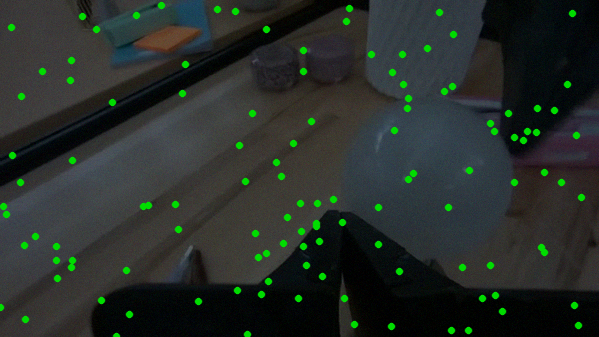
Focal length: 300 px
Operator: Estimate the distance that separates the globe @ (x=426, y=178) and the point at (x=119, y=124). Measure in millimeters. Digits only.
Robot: 371
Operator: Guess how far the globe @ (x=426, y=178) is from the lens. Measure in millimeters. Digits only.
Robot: 99
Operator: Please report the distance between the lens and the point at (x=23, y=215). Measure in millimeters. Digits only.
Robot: 272
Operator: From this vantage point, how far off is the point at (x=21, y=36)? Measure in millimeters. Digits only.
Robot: 554
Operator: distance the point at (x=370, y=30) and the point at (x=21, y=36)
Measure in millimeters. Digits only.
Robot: 636
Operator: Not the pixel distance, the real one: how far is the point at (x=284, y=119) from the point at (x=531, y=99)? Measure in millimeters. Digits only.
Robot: 264
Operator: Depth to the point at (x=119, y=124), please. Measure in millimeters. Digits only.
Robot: 358
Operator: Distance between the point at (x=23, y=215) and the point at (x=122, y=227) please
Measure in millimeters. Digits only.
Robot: 101
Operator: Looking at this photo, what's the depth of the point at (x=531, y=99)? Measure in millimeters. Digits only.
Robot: 101
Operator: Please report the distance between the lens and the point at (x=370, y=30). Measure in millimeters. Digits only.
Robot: 342
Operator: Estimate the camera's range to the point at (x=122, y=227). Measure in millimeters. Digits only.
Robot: 257
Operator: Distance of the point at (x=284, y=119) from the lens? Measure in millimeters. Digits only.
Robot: 344
